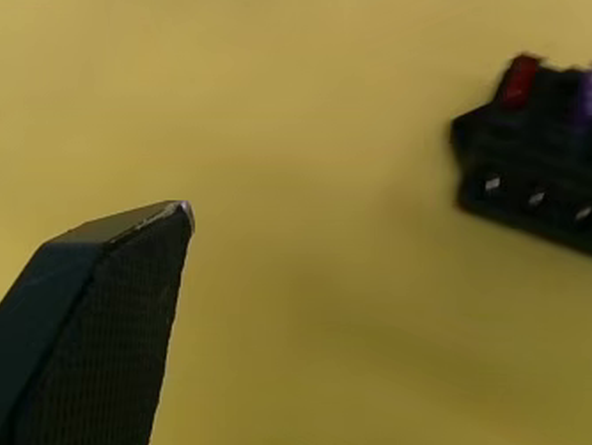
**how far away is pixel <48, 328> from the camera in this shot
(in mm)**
Somewhere near 66 millimetres.

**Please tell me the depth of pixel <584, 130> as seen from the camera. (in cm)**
18.8 centimetres or so.

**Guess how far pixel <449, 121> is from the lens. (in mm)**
Approximately 231 millimetres.

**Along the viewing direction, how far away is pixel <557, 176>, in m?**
0.188 metres from the camera.

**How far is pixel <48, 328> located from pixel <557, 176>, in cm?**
~15.7 centimetres

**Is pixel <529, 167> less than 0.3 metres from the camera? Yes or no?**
Yes.

